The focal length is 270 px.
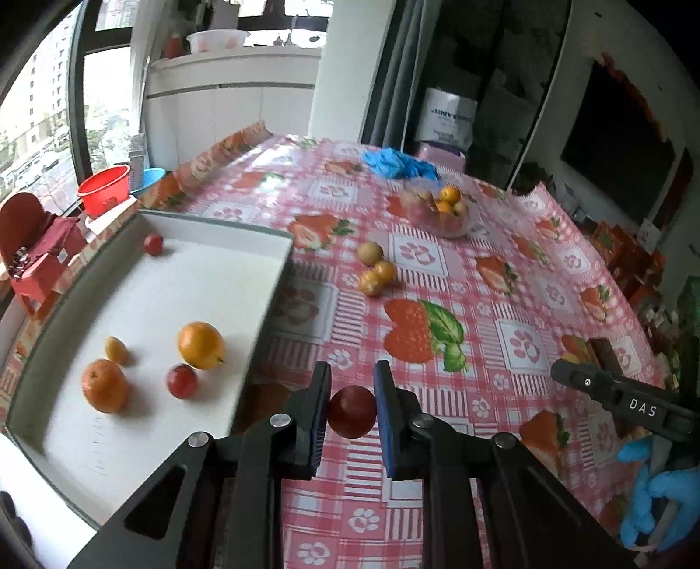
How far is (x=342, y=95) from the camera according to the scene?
3.322 feet

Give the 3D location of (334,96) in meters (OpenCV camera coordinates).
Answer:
(-0.086, -0.966, 1.015)

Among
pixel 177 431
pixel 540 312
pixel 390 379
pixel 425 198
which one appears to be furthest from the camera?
pixel 425 198

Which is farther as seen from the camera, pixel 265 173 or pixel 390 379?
pixel 265 173

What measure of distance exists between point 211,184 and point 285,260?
268 mm

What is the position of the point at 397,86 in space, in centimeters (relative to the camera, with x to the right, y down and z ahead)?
(20.4, -98.4, 94.6)

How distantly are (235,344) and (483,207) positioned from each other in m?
0.54

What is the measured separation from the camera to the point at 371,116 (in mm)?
1102

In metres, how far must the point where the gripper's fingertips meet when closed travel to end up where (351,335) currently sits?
0.10

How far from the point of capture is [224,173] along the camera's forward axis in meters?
0.40

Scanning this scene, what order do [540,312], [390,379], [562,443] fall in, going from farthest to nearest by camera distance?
[540,312] > [562,443] > [390,379]

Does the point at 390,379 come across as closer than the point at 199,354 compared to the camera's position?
Yes

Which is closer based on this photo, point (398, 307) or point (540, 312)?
point (398, 307)

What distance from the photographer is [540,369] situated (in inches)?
9.48

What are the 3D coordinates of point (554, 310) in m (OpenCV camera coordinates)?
(0.299, 0.017, 0.321)

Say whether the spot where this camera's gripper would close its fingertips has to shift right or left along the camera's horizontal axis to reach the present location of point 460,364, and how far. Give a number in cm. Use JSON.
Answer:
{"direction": "right", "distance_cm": 9.9}

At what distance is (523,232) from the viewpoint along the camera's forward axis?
0.48 m

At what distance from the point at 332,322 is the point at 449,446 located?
182 millimetres

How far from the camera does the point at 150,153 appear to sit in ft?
4.04

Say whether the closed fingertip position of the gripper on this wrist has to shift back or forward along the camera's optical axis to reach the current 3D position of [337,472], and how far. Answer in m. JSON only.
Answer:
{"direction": "forward", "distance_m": 0.023}

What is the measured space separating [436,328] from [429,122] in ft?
4.27

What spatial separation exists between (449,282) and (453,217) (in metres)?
0.09

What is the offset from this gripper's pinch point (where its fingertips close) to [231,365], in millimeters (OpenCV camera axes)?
(-92, 15, 56)

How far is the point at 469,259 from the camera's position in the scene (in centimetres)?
35.4

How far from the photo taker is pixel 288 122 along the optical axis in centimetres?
119.8

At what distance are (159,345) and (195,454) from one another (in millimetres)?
166

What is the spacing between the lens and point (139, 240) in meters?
0.24
